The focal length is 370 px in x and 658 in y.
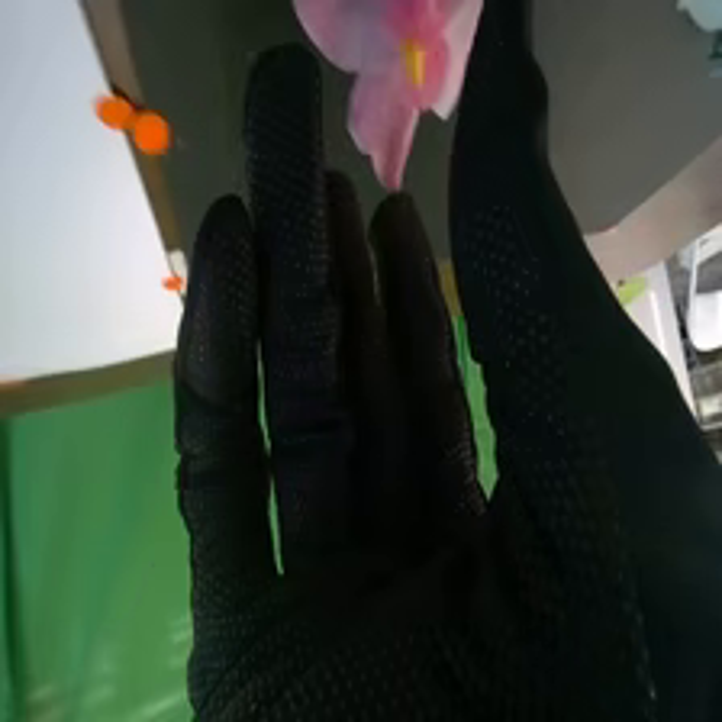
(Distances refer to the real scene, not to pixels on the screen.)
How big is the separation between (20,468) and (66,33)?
1.260 m

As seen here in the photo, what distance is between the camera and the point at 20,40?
0.118 metres

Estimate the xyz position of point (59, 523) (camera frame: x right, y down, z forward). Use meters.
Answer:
(-0.860, 0.262, 1.019)

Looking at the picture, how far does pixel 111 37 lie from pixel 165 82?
0.019 meters

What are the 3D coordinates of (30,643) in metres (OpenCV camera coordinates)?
(-0.899, 0.431, 0.976)

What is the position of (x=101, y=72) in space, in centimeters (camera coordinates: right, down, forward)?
(-9.6, -5.9, 13.1)

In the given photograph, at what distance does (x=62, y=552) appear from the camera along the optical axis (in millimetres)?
1014

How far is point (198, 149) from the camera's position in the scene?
0.168 m

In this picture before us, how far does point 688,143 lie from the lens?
306 millimetres

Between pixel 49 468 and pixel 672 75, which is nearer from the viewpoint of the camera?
pixel 672 75

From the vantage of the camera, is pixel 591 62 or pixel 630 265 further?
pixel 630 265

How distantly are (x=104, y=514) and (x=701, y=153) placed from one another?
1.305m

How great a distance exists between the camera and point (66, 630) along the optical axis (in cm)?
100.0

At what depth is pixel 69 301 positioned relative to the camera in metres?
0.227

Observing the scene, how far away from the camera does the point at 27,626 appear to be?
978 millimetres

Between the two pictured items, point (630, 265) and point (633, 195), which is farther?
point (630, 265)

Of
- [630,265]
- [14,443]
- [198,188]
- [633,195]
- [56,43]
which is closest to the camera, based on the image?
[56,43]

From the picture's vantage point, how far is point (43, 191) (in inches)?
6.37

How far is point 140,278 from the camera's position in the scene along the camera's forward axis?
0.755ft

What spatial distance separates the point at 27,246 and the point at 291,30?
0.155 meters

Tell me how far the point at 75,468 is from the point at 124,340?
3.263ft

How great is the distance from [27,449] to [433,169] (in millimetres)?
1282

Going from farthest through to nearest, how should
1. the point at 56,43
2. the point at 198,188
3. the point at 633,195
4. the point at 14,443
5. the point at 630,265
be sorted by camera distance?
the point at 14,443
the point at 630,265
the point at 633,195
the point at 198,188
the point at 56,43
